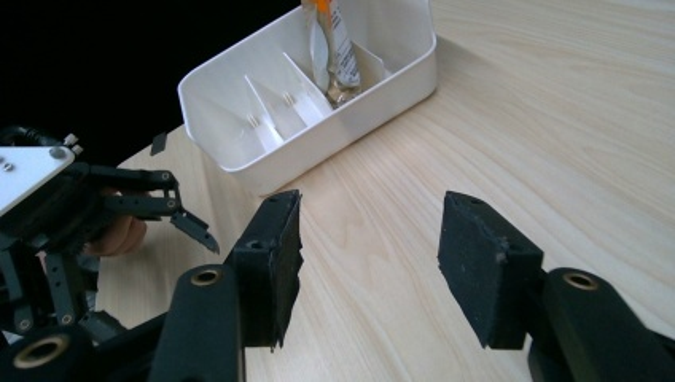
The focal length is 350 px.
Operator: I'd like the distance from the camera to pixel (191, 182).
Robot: About 40.8 cm from the camera.
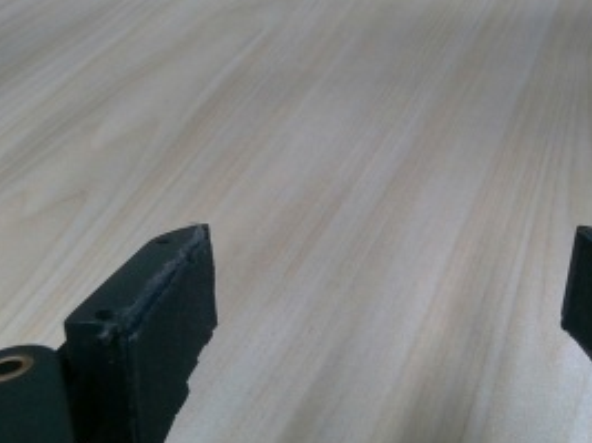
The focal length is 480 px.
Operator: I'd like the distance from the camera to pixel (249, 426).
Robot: About 13.3 cm from the camera.
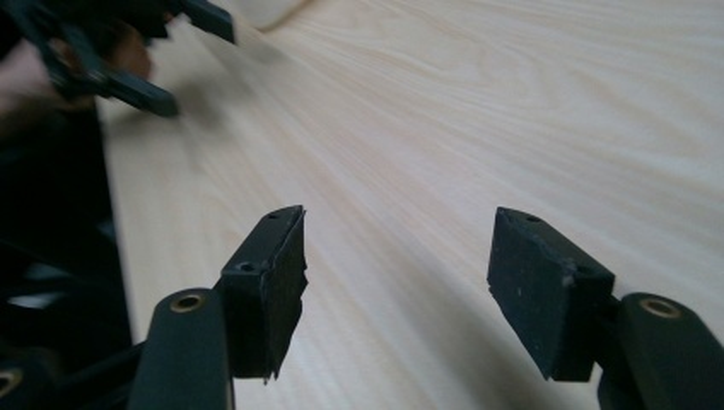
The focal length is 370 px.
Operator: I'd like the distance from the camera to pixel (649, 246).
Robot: About 12.4 cm from the camera.
